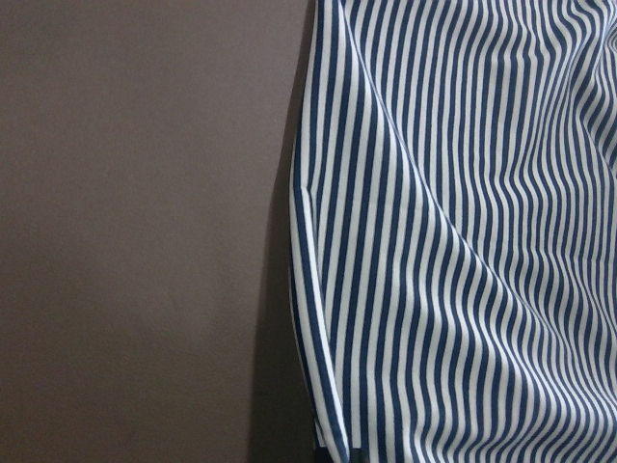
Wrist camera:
1. Is the spot at pixel (573, 54) nearer the camera than the spot at pixel (213, 439), or is it the reverse?
The spot at pixel (213, 439) sits closer.
2. Could you figure out which of the spot at pixel (578, 89) and the spot at pixel (208, 150) is farther away?
It's the spot at pixel (578, 89).
3. I'd like the distance from the camera to the spot at pixel (72, 101).
The spot at pixel (72, 101) sits about 5.9 inches away.
4. Estimate depth: the spot at pixel (125, 151).
That's 6.1 inches.
5. What's the camera depth reading for the spot at pixel (165, 181)?
It's 6.2 inches away.
6. How far is the spot at pixel (573, 54) to the spot at pixel (213, 439)?
Roughly 9.9 inches.
